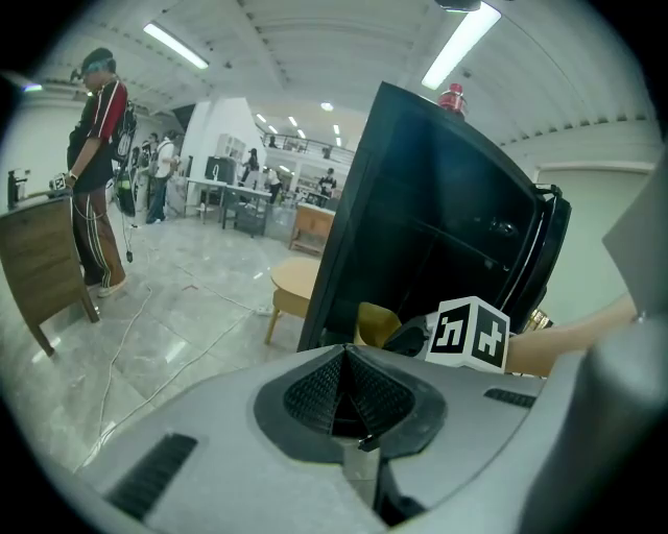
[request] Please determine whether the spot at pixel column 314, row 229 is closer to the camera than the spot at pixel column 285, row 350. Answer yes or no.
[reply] no
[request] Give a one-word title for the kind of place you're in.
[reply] Workshop
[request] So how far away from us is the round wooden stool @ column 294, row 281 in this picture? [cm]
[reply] Roughly 79.6 cm from the viewpoint.
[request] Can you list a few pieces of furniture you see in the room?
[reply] desks, tables and a stool
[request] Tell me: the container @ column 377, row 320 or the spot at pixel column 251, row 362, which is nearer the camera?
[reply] The container @ column 377, row 320 is nearer the lens.
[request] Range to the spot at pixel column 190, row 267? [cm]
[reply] Depth: 118.6 cm.
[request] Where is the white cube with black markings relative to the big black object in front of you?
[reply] in front of its lower part
